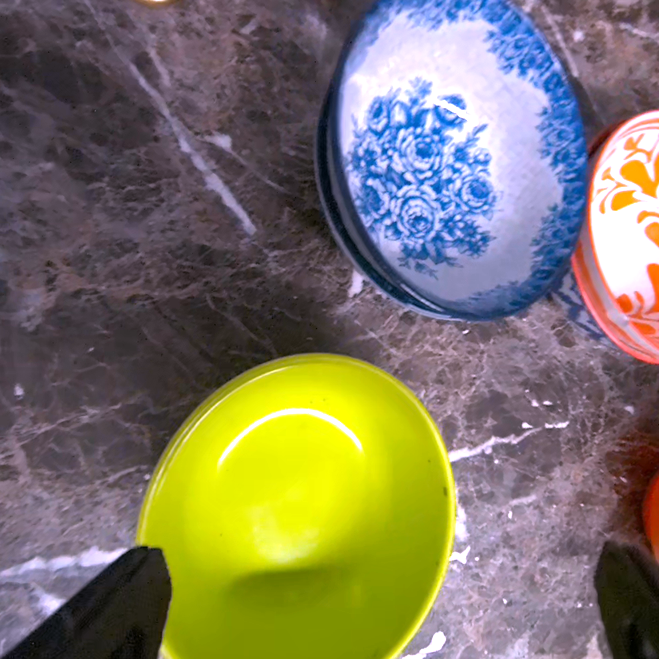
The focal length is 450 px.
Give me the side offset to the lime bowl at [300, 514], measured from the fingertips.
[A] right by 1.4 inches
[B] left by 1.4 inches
[B]
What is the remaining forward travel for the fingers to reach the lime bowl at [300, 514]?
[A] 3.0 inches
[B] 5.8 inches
[A]
